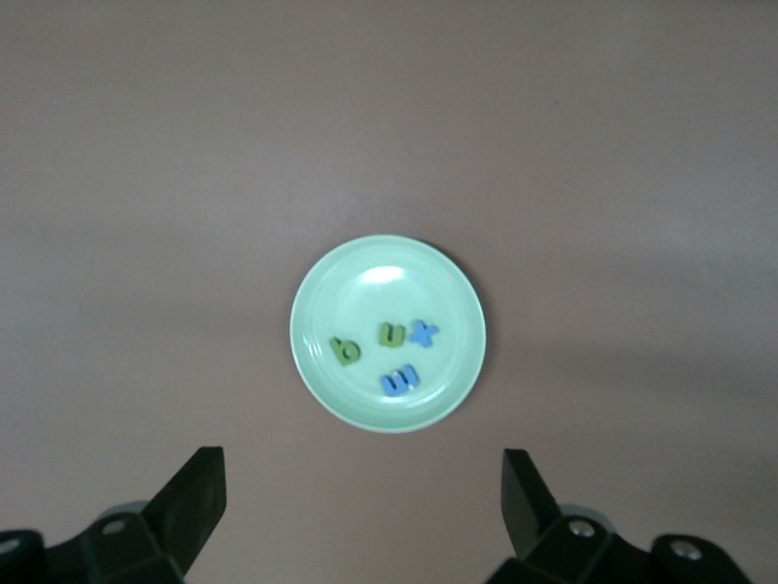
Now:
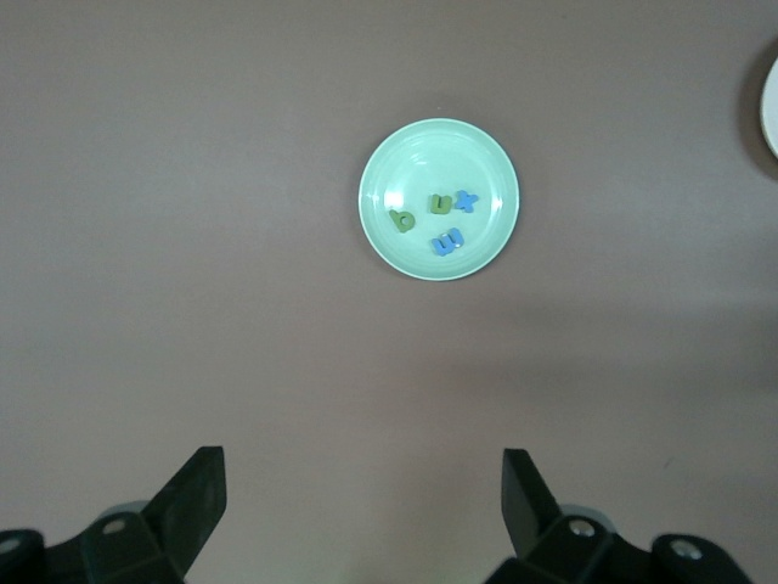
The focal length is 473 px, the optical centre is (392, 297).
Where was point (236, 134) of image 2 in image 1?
[163, 242]
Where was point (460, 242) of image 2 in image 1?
[414, 383]
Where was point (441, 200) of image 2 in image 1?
[393, 329]
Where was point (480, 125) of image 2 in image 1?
[443, 239]
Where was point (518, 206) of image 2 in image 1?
[485, 344]
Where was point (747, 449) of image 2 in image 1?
out of view
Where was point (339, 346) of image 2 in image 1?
[276, 488]
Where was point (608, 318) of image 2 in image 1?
[608, 487]
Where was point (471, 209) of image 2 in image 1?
[429, 343]
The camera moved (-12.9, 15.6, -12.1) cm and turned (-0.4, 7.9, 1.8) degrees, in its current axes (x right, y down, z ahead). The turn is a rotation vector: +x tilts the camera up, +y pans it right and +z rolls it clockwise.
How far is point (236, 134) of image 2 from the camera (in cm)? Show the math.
In image 1: (163, 242)
Lens distortion: small
Corrected for the turn = (163, 242) rotated by (0.4, -7.9, -1.8) degrees = (74, 243)
Shift in x = 74 - 236 = -162 px
Pixels from centre = 74 - 392 = -318 px
Depth = (focal length * move right - pixels from centre * move ahead) / shift = (473 * (-12.9) - (-318) * (-12.1)) / (-162) = (-6101.7 - 3847.8) / (-162) = -9949.5 / (-162) = 61.4 cm
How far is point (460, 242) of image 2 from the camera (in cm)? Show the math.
In image 1: (414, 383)
Lens distortion: small
Corrected for the turn = (414, 383) rotated by (0.4, -7.9, -1.8) degrees = (351, 380)
Shift in y = 380 - 242 = 138 px
Pixels from centre = 380 - 297 = 83 px
Depth = (focal length * move down - pixels from centre * move ahead) / shift = (473 * 15.6 - 83 * (-12.1)) / 138 = (7378.8 - (-1004.3)) / 138 = 8383.1 / 138 = 60.7 cm
